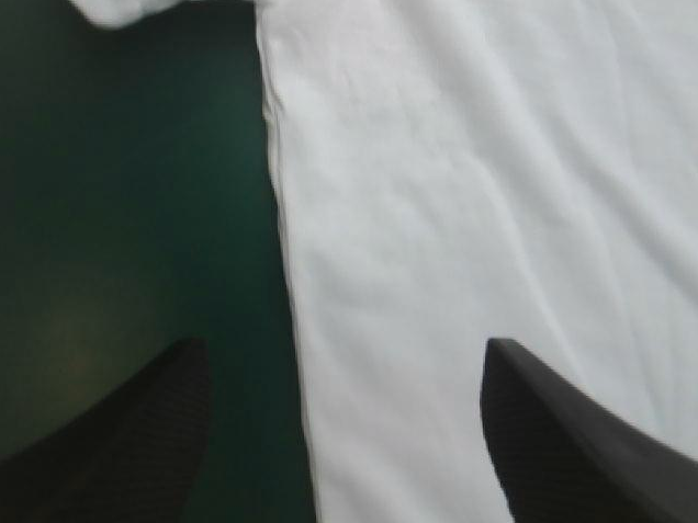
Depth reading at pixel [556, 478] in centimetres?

approx. 8.6 cm

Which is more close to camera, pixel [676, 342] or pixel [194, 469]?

pixel [194, 469]

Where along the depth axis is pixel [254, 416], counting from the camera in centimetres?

approx. 21.2 cm

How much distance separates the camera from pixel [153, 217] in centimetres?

approx. 20.4 cm

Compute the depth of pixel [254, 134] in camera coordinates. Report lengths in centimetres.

approx. 20.6 cm

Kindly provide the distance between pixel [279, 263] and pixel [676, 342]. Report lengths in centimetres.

approx. 16.6 cm

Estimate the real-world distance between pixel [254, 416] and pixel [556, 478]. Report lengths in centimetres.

approx. 14.5 cm

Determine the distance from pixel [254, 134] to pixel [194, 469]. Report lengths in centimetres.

approx. 13.0 cm

